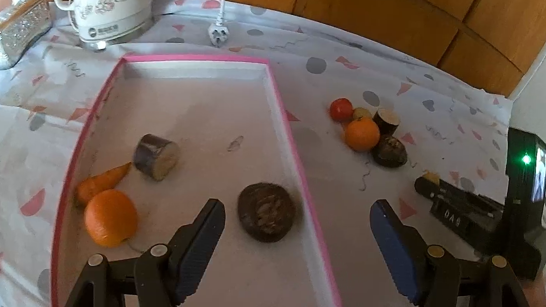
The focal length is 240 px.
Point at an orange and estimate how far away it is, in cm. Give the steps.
Position in the image: (363, 131)
Opposite edges: (344, 141), (378, 129)
Span in pixels = √((378 − 344)² + (141 − 129)²) = 36 px
Actual span ≈ 4.0 cm
Distance = focal length × actual span / span in pixels = 240 × 4.0 / 36 = 26.7 cm
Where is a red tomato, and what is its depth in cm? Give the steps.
Position in the image: (341, 109)
Opposite edges: (329, 110), (353, 110)
Span in pixels = 353 − 329 = 24 px
Actual span ≈ 2.9 cm
Distance = focal length × actual span / span in pixels = 240 × 2.9 / 24 = 29.0 cm
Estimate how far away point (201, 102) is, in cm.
23.9
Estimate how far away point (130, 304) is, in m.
0.099
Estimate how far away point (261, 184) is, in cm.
17.0
